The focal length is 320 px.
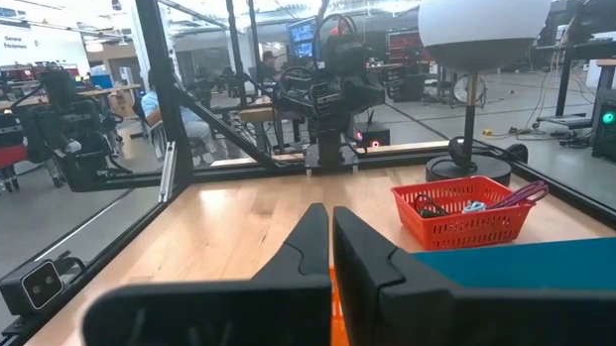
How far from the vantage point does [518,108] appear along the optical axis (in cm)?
444.1

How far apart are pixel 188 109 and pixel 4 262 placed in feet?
7.283

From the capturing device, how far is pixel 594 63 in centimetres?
323.3

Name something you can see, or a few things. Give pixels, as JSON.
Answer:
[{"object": "blue-white stick", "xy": [472, 204]}]

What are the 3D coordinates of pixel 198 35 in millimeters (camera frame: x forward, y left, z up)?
(3751, 1284, 1624)

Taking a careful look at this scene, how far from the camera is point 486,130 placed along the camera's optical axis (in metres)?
3.868

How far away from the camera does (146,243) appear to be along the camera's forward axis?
0.522 m

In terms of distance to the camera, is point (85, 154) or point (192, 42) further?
point (192, 42)

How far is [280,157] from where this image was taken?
880 mm

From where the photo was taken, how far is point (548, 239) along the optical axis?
422mm

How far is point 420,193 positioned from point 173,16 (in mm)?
3995

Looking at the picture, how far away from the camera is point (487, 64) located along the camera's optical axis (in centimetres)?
53.5

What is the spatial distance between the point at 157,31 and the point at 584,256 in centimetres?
78.5

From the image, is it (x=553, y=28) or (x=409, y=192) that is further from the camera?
(x=553, y=28)

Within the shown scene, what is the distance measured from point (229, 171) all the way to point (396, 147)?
0.451m

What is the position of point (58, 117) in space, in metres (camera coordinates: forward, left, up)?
(0.718, 0.568, 0.126)

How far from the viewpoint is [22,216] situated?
278.4 centimetres

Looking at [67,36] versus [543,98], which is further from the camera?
[543,98]
